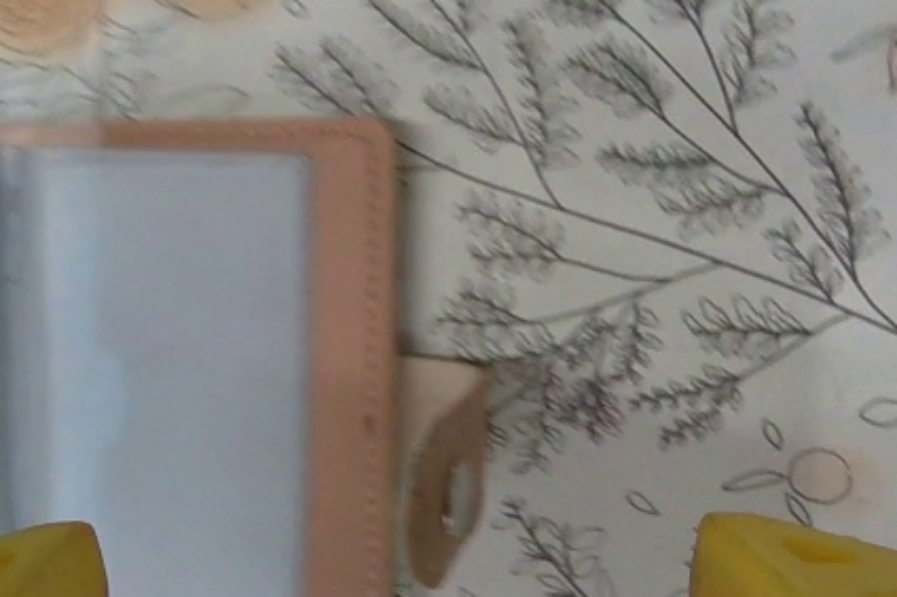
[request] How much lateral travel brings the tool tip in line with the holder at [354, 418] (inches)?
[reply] 0.3 inches left, more or less.
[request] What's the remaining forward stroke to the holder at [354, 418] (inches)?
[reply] About 1.9 inches.
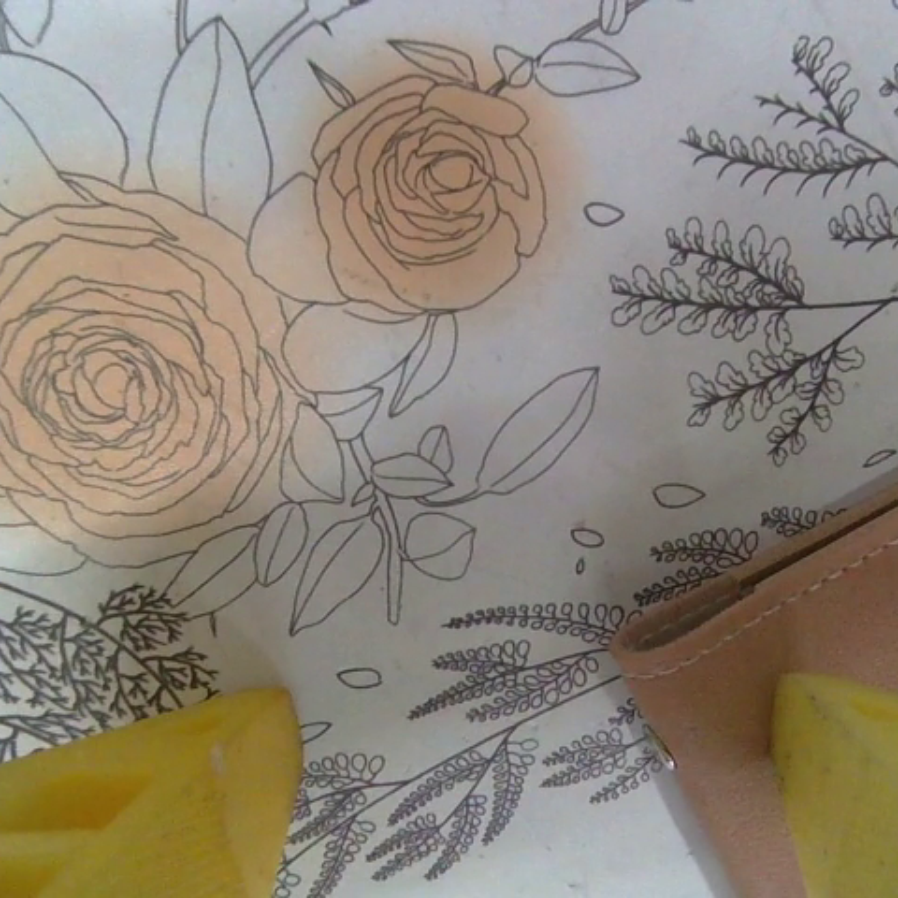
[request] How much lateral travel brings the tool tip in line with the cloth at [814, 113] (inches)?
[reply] 1.3 inches right, more or less.
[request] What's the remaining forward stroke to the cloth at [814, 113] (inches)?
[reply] About 1.1 inches.
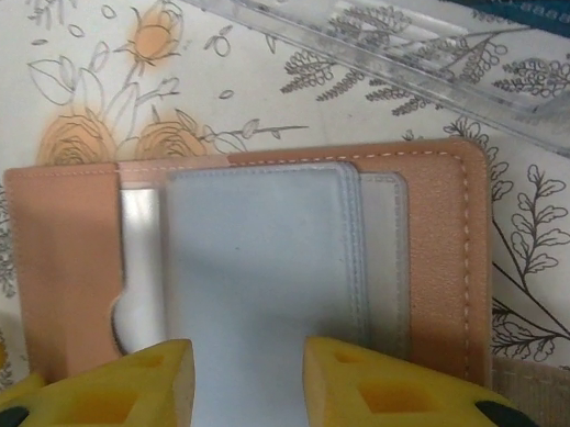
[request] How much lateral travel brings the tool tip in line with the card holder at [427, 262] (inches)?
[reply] 1.5 inches right, more or less.
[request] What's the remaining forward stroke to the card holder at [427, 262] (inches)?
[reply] About 0.2 inches.
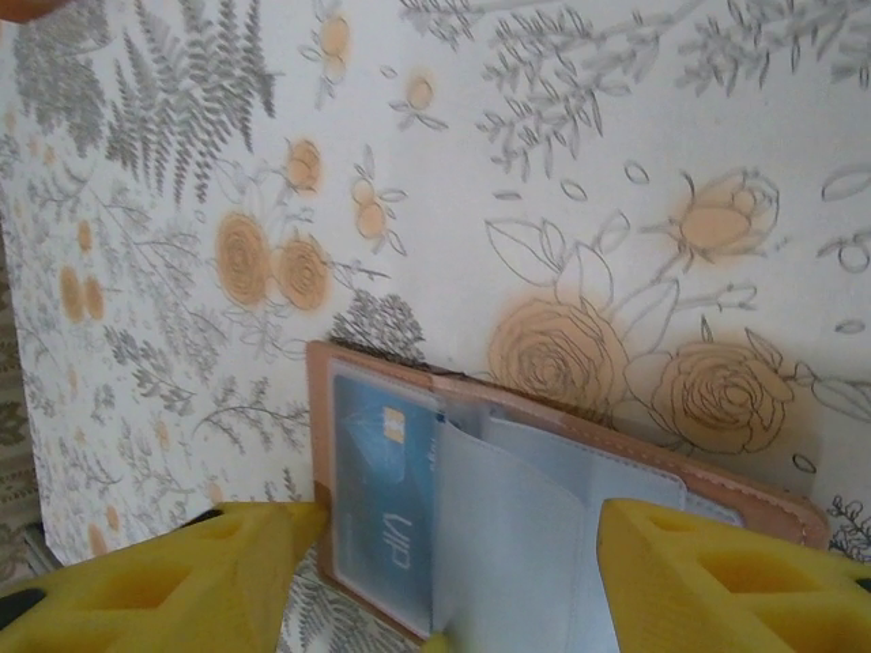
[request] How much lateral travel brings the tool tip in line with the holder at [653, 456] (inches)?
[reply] 1.9 inches right, more or less.
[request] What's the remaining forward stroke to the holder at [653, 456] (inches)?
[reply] About 1.2 inches.
